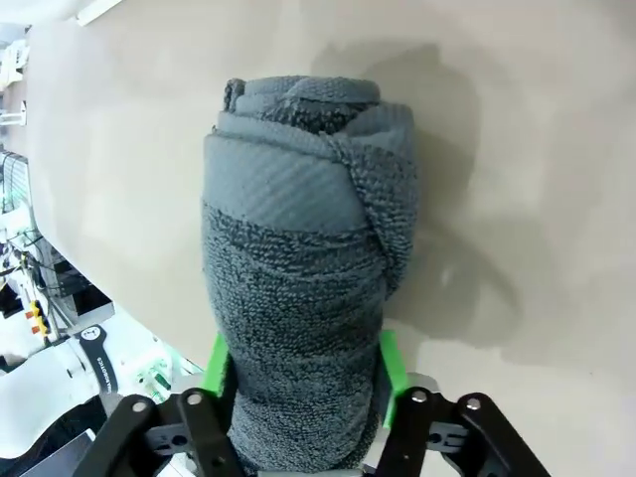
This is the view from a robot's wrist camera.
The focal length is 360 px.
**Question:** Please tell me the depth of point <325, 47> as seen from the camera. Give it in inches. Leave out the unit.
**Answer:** 5.7

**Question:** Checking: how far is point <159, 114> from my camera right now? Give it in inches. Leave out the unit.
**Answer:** 8.7

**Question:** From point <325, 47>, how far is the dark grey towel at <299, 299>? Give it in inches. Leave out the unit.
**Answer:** 4.4

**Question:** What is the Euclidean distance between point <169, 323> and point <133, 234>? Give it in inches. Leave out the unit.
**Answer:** 3.4

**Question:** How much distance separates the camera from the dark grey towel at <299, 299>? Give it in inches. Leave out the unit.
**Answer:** 4.0

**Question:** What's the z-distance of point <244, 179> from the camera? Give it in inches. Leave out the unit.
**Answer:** 3.6

